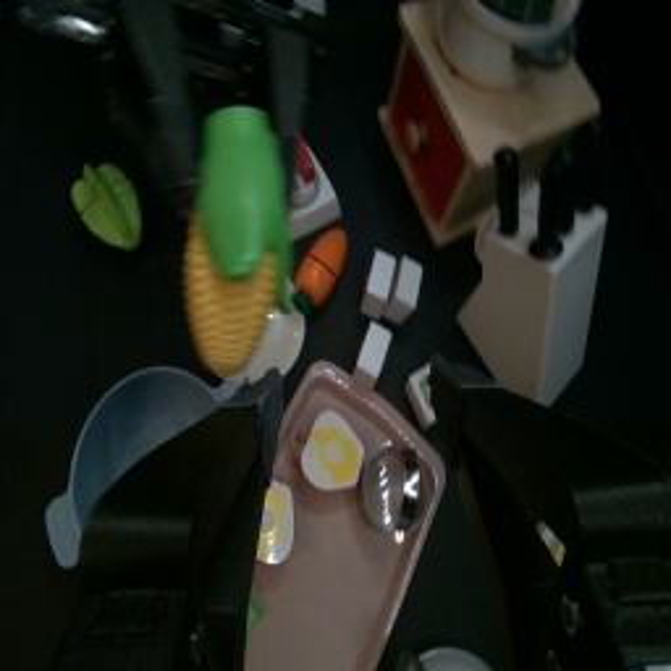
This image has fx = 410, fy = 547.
The pink tray at (336,528) is how far from the camera in cm? Answer: 33.7
Is it more than 20 cm from the camera to the spot at pixel (669,507)? Answer: no
From where the camera is, is the spot at pixel (30,218) the more distant one compared to the spot at pixel (216,294)? Answer: yes
Need to know the nearer one: the spot at pixel (66,381) or the spot at pixel (22,640). Answer: spot at pixel (22,640)
